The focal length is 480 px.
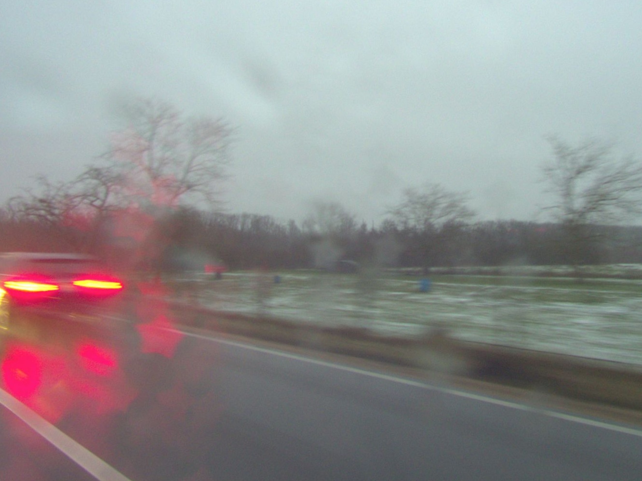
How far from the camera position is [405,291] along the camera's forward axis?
29.8 metres

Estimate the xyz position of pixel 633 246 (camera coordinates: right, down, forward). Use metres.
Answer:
(21.76, 0.40, 32.02)

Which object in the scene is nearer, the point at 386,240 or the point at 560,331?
the point at 560,331

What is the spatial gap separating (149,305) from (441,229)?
44926 mm

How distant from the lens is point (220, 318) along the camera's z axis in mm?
16104

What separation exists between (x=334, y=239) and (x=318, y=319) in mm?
42258

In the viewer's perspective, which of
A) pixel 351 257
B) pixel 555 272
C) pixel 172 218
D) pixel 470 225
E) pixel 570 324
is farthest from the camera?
pixel 351 257

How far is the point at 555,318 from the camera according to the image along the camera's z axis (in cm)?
1680

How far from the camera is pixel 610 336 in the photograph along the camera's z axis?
13.0 m

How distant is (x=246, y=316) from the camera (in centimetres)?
1852

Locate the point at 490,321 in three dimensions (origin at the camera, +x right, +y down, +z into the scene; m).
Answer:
(5.84, 2.71, 16.17)

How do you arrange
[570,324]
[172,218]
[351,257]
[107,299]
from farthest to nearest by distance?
[351,257] → [172,218] → [570,324] → [107,299]

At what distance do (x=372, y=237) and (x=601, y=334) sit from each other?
199 feet

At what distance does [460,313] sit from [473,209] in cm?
3036

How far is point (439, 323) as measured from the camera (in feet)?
52.3

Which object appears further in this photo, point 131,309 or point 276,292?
point 276,292

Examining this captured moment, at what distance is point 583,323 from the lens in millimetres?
15613

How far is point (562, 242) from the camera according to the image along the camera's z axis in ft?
115

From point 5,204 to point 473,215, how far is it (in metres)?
38.8

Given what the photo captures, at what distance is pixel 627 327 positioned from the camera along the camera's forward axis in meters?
14.6

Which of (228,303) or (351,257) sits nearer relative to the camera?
(228,303)

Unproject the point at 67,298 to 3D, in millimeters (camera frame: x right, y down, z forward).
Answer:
(-4049, 905, 8057)

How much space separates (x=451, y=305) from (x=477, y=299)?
2.87 m
